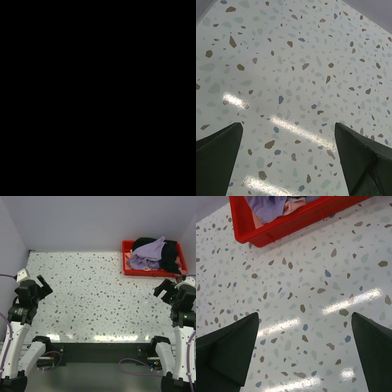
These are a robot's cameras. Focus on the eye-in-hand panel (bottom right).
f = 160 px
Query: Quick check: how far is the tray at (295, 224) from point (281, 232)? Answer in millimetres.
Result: 42 mm
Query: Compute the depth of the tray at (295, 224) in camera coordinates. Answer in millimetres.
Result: 408 mm
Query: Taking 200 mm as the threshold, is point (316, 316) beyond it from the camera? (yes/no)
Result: yes
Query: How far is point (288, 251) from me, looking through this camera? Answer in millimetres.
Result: 436 mm
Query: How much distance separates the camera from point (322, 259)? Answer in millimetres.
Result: 393 mm
